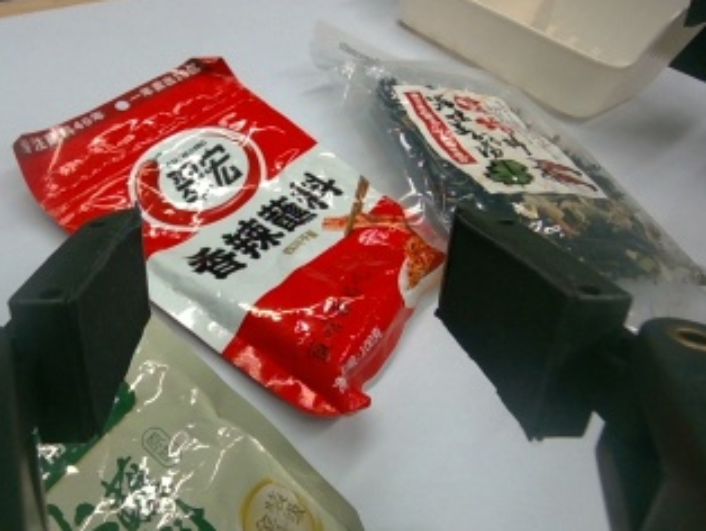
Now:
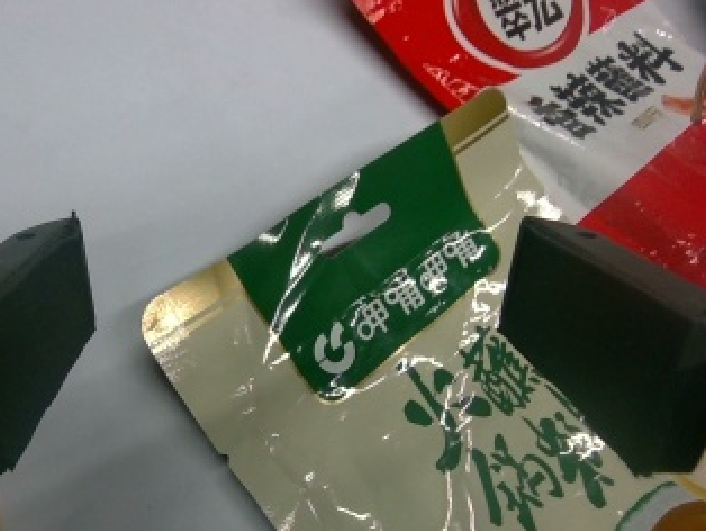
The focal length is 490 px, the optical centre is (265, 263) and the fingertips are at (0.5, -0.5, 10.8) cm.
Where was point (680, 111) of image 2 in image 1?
[336, 228]
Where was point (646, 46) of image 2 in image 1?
[314, 181]
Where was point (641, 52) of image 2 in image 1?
[309, 187]
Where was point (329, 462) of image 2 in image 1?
out of view
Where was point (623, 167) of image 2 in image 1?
[257, 292]
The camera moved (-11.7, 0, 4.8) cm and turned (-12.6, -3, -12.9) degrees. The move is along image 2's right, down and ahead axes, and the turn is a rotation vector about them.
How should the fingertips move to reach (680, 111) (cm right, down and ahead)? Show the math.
In image 1: (336, 228)
Lens distortion: small
Without the rotation = (336, 228) rotated by (12.6, 3, 12.9) degrees = (384, 137)
Parallax in x = 384 - 680 = -296 px
Pixels from centre = 384 - 265 = 119 px
Depth = (focal length * move right - pixels from centre * move ahead) / parallax = (490 * (-11.7) - 119 * 4.8) / (-296) = (-5733 - 571.2) / (-296) = -6304.2 / (-296) = 21.3 cm
Right of the camera ≈ 18.2 cm
Down from the camera ≈ -6.7 cm
Offset = (right, down, depth) - fingertips = (18.2, -6.7, 21.3) - (0.5, -0.5, 10.8) = (17.7, -6.2, 10.5) cm
Between the fingers? no
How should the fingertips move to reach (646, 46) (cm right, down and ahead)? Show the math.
In image 1: (314, 181)
Lens distortion: small
Without the rotation = (314, 181) rotated by (12.6, 3, 12.9) degrees = (375, 81)
Parallax in x = 375 - 646 = -271 px
Pixels from centre = 375 - 265 = 110 px
Depth = (focal length * move right - pixels from centre * move ahead) / parallax = (490 * (-11.7) - 110 * 4.8) / (-271) = (-5733 - 528) / (-271) = -6261 / (-271) = 23.1 cm
Right of the camera ≈ 18.2 cm
Down from the camera ≈ -10.4 cm
Offset = (right, down, depth) - fingertips = (18.2, -10.4, 23.1) - (0.5, -0.5, 10.8) = (17.7, -9.9, 12.3) cm
Between the fingers? no
